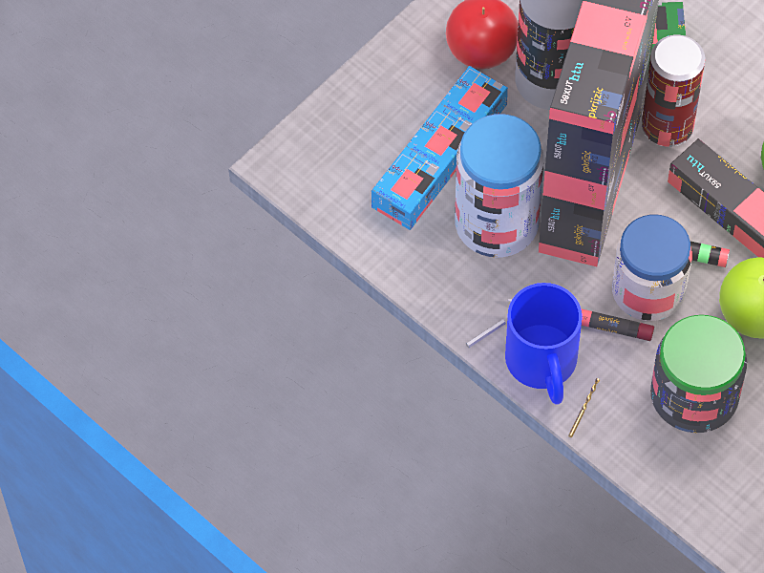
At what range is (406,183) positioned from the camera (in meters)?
2.873

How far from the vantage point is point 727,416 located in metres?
2.769

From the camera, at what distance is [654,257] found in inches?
108.76

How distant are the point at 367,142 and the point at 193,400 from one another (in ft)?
3.055

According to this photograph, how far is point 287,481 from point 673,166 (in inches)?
40.11

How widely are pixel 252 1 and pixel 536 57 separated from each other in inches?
49.59

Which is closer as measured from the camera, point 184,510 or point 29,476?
point 184,510

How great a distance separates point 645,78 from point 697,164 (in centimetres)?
10.0

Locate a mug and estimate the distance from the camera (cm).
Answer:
(543, 337), 282.8 cm

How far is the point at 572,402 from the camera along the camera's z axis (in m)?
2.799

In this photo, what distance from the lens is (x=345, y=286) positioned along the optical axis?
12.683 ft

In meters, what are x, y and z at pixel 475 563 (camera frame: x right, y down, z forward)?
(0.118, 0.351, 3.679)

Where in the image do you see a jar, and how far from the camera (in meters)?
[498,185], 2.748 meters

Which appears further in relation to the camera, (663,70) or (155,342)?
(155,342)

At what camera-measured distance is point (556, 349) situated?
2734 millimetres

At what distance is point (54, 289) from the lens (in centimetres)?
386.7

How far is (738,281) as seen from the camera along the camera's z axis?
278.4 centimetres

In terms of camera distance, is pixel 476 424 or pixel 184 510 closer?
pixel 184 510

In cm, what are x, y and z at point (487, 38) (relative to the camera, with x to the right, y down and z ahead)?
(10.6, -24.9, 292.1)
